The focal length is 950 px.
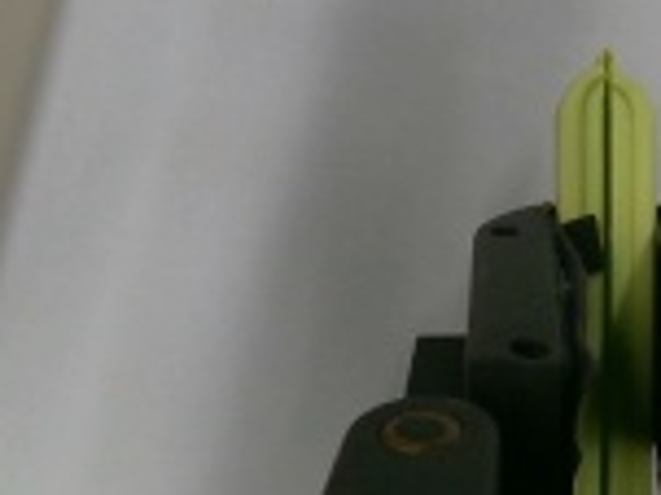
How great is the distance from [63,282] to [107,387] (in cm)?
1.9

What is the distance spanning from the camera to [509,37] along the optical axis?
5.54 inches

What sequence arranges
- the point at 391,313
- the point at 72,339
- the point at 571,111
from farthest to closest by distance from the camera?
the point at 72,339 → the point at 391,313 → the point at 571,111

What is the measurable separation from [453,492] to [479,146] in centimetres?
8.5

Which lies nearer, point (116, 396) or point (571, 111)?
point (571, 111)

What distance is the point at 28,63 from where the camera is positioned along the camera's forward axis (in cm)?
17.1

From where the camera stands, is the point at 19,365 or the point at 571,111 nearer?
the point at 571,111

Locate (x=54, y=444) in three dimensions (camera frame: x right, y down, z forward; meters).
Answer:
(-0.044, 0.033, 0.169)

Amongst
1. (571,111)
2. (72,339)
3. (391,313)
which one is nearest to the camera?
(571,111)

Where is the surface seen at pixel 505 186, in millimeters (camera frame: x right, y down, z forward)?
(26, -9, 141)

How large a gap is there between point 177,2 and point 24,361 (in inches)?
2.52

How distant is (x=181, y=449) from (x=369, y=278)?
4.2 centimetres

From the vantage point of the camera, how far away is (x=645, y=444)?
0.10 meters

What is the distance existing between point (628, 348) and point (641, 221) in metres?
0.01

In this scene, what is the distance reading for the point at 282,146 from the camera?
15.4cm

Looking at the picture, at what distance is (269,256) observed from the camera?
15.5 cm

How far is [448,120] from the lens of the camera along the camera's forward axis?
0.14 m

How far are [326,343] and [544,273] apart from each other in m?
0.07

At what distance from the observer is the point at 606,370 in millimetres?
95

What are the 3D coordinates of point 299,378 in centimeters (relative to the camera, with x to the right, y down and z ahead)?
(-0.4, 2.1, 15.3)

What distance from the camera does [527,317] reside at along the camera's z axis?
0.258 ft

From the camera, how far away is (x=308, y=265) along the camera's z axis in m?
0.15

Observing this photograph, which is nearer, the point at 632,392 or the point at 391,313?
the point at 632,392
